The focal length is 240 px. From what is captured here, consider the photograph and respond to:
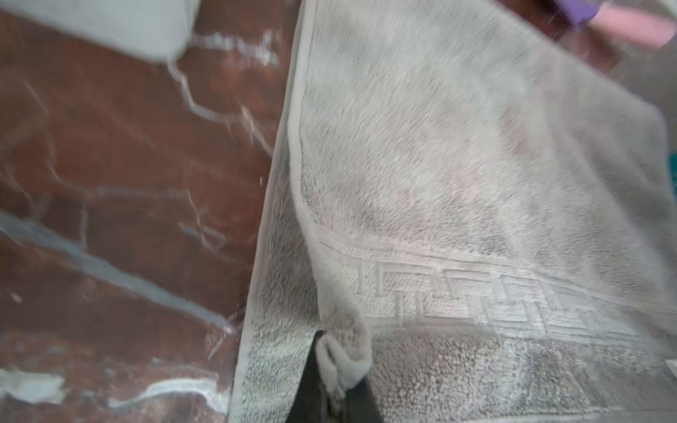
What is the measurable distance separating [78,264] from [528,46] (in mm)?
370

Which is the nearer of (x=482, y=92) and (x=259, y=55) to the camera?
(x=259, y=55)

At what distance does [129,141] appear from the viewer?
12.6cm

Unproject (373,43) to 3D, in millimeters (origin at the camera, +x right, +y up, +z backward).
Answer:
(26, 112, -171)

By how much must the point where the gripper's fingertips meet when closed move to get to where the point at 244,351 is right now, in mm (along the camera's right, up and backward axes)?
(-51, -24, -41)

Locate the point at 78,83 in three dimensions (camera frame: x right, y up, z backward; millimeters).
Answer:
(-133, 61, -121)

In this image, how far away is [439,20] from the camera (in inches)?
7.48

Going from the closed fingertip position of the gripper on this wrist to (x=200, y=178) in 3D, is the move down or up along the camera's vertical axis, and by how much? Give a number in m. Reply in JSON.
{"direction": "up", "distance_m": 0.068}

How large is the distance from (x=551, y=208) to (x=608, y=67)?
0.682ft

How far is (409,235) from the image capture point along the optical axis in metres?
0.162

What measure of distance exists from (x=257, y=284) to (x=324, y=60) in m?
0.146

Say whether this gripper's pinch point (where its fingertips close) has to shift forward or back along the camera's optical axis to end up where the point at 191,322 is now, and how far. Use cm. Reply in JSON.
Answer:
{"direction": "forward", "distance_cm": 3.4}

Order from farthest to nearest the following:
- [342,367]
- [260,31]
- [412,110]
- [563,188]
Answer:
1. [563,188]
2. [412,110]
3. [260,31]
4. [342,367]

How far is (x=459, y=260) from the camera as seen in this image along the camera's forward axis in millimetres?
170

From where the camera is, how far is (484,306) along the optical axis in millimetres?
169

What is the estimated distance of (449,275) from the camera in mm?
166

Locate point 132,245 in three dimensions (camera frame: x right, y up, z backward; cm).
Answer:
(-10.6, -1.7, -12.3)

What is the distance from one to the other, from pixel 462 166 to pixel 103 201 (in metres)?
0.227

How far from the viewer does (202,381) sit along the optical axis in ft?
0.417

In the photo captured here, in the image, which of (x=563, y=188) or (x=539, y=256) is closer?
(x=539, y=256)

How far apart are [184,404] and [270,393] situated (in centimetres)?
4.3

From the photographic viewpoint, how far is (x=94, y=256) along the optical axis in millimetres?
118

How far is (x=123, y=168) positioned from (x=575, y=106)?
39.3 centimetres

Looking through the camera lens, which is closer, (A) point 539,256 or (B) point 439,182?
(B) point 439,182

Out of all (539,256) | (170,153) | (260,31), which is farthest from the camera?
(539,256)

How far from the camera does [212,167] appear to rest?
0.451ft

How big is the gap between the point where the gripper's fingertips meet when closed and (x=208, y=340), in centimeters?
8.0
